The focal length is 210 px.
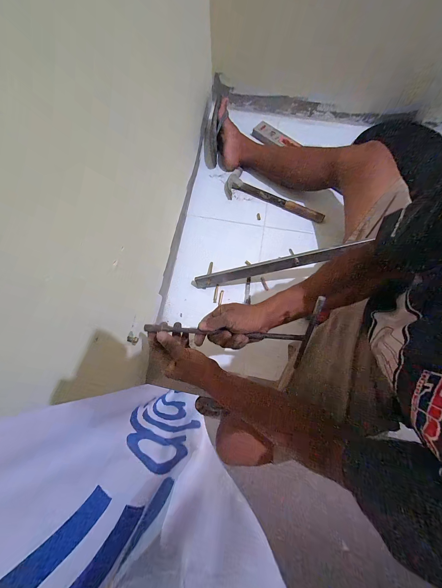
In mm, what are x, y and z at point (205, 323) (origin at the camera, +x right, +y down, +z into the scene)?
(-30, 55, 390)

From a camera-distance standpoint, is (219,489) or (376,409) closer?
(376,409)

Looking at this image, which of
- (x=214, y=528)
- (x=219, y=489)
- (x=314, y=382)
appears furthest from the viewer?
(x=219, y=489)

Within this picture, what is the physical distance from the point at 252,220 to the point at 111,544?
3.048 ft

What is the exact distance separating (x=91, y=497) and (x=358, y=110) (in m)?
1.482

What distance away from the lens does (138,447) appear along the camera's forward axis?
33.03 inches

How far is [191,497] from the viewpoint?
2.178ft

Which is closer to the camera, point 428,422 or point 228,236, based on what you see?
point 428,422

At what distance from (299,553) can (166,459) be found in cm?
58.7

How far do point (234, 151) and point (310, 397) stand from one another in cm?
79.3

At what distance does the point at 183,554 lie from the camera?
0.458m

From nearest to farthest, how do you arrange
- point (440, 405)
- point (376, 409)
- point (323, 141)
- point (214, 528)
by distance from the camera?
point (440, 405) < point (376, 409) < point (214, 528) < point (323, 141)

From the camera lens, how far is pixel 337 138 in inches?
32.74

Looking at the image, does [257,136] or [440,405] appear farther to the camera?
[257,136]

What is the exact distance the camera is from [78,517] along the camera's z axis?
0.473 meters

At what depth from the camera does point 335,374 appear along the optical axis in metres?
0.411

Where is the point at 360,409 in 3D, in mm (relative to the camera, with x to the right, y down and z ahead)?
(247, 206, 368)

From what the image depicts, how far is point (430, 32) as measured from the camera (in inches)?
19.19

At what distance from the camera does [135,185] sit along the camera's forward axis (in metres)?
0.575

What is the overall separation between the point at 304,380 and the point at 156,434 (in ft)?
2.970

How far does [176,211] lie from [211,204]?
127 millimetres

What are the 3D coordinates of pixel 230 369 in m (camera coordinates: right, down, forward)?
(0.024, 0.202, 0.554)

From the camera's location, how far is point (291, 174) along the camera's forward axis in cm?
72.4
